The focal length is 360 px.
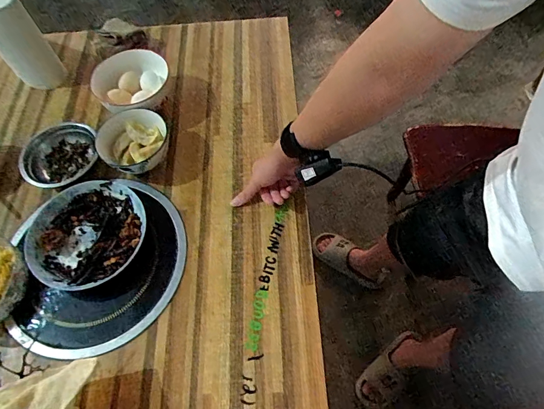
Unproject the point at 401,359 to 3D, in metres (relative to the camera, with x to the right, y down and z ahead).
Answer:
(0.419, 0.499, 1.178)

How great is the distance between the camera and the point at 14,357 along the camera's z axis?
55.2 centimetres

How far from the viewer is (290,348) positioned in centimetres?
54.3

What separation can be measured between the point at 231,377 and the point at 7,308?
1.168ft

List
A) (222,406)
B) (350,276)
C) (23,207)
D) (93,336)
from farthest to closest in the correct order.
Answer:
(350,276)
(23,207)
(93,336)
(222,406)

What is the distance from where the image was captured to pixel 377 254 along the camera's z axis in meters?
1.295

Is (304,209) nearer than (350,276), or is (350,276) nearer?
(304,209)

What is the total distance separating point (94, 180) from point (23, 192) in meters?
0.163

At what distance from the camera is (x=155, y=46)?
880 millimetres

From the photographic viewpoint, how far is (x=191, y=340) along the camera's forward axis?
0.555m

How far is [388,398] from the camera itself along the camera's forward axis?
1141 millimetres

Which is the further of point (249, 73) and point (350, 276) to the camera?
point (350, 276)

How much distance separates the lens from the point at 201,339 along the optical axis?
55.5 centimetres

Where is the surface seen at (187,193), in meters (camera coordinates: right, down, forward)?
(-0.158, -0.020, 0.682)

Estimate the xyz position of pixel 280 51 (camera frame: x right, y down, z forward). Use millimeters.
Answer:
(19, -354, 843)

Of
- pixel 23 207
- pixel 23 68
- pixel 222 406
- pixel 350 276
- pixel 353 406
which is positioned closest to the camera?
pixel 222 406

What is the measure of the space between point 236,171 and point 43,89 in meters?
0.526

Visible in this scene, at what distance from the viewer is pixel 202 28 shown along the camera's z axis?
86.9 centimetres

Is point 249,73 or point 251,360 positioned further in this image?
point 249,73

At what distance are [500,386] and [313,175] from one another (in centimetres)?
72.4

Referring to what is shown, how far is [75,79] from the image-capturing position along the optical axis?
34.45 inches

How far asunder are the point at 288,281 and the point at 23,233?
1.594 feet

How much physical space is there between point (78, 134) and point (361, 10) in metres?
2.034
